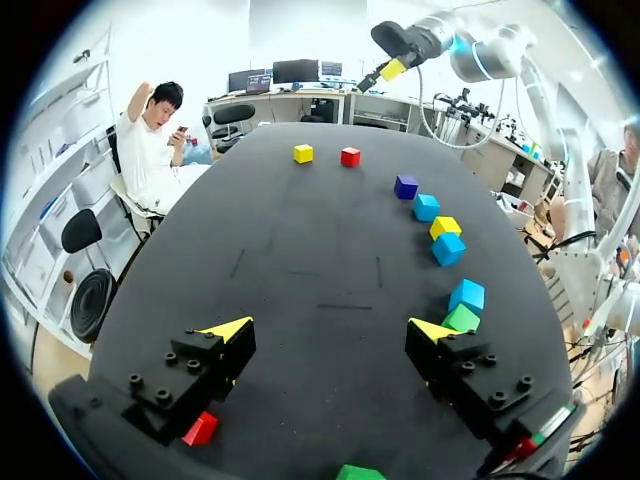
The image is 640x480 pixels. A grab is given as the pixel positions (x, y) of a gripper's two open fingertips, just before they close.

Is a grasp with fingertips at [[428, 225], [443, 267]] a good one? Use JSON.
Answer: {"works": true}

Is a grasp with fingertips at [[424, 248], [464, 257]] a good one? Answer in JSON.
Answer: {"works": true}

